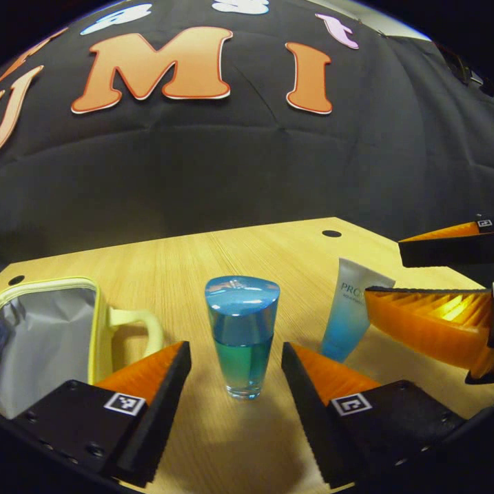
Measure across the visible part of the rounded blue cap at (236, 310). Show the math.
True span ≈ 3.3 cm
Endpoints: (208, 310), (275, 310)
Apparent span = 275 - 208 = 67 px
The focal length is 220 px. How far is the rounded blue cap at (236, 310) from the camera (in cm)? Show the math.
Depth = focal length × true span / apparent span = 220 × 3.3 / 67 = 10.8 cm
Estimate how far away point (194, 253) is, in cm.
45.6
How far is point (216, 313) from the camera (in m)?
0.101
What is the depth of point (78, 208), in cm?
42.2
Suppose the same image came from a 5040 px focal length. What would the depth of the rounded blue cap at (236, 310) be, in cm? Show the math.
Depth = focal length × true span / apparent span = 5040 × 3.3 / 67 = 248.2 cm
